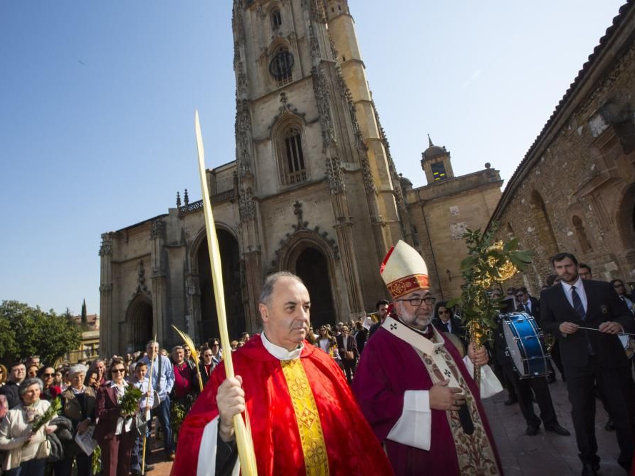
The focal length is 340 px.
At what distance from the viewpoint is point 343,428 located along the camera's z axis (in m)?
1.82

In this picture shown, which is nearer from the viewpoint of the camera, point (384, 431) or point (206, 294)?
point (384, 431)

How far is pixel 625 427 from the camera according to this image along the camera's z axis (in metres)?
2.98

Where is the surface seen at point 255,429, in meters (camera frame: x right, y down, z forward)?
(-0.30, 0.91, 1.58)

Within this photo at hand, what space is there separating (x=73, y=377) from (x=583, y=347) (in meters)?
6.06

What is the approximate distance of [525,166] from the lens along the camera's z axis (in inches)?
387

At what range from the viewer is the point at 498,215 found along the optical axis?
48.2 ft

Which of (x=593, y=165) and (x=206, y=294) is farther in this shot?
(x=206, y=294)

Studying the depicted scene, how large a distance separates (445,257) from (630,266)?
1465 centimetres

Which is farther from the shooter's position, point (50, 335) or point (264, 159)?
point (50, 335)

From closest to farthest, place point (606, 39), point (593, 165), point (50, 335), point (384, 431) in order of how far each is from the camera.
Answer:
point (384, 431) → point (606, 39) → point (593, 165) → point (50, 335)

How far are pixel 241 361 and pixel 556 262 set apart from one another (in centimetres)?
332

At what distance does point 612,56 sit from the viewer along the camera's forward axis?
5.61 meters

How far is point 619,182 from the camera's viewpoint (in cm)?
617

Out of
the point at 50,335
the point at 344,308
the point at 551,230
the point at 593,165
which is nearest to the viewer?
the point at 593,165

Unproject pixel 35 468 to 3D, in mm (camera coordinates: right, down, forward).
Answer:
(-3087, 2521, 3591)

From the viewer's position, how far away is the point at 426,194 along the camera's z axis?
22.8 metres

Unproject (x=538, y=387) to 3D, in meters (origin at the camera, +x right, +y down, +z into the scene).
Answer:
(2.67, 1.80, 4.12)

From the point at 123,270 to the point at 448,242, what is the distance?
839 inches

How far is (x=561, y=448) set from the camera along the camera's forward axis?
3.71 metres

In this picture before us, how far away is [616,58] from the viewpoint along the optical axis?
18.6 ft

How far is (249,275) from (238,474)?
47.5 feet

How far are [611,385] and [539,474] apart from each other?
109cm
